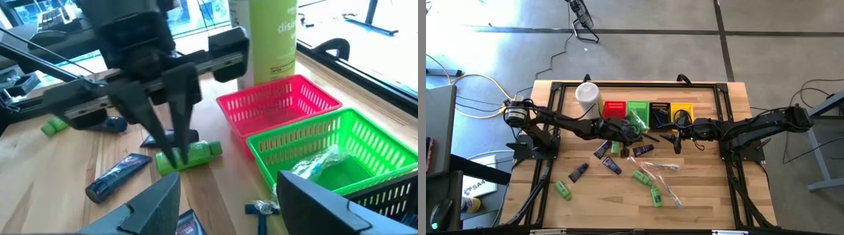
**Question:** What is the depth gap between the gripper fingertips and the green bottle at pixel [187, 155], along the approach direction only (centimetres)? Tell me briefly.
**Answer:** Close to 8.6 cm.

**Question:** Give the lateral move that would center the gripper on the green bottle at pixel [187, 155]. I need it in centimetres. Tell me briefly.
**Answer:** 2.9 cm to the left, roughly.

